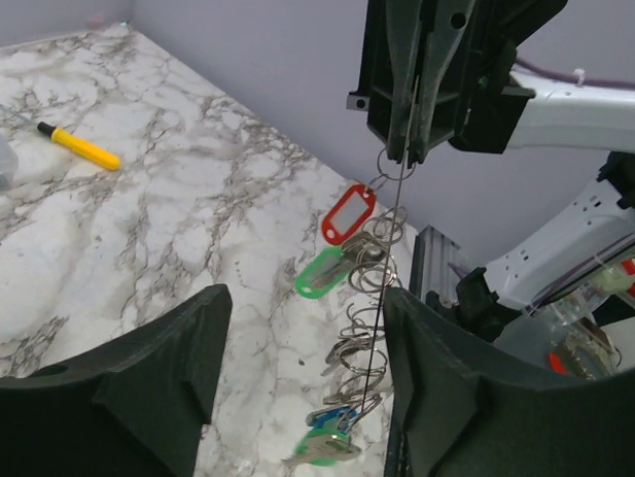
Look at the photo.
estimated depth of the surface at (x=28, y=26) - 59.7 cm
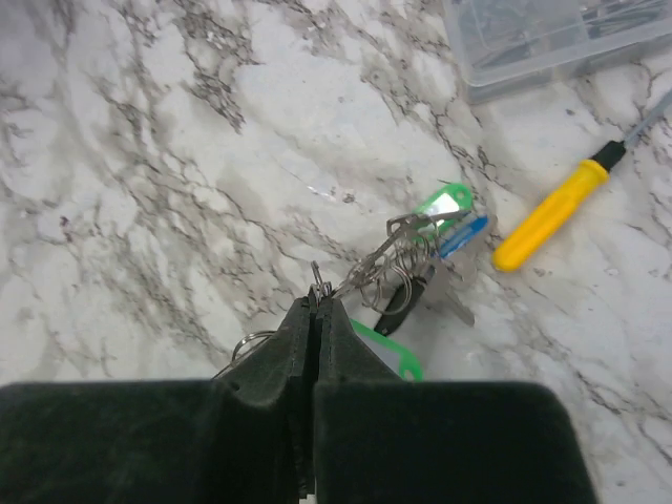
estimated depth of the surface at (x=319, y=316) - 12.2 cm
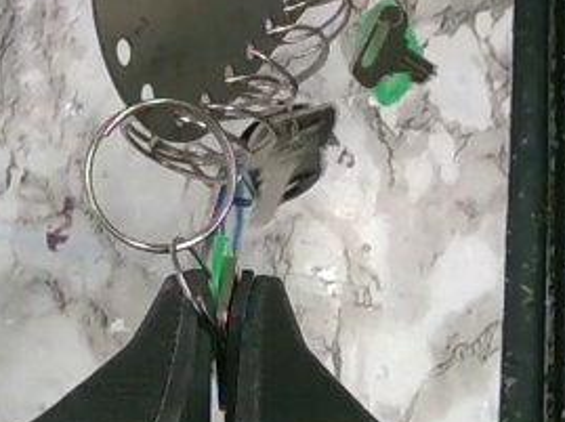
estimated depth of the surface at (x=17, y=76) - 37.2 cm
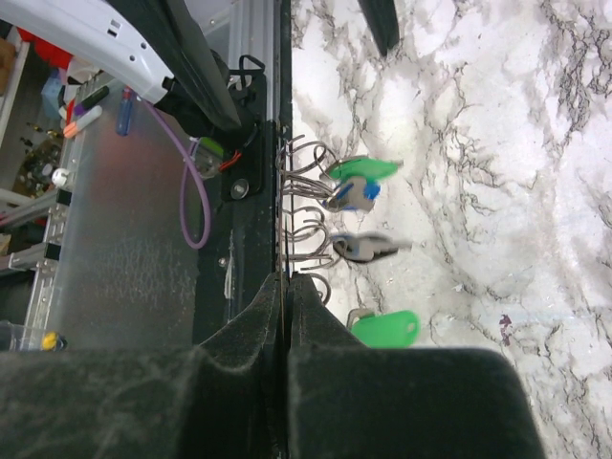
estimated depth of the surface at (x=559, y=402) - 27.8 cm
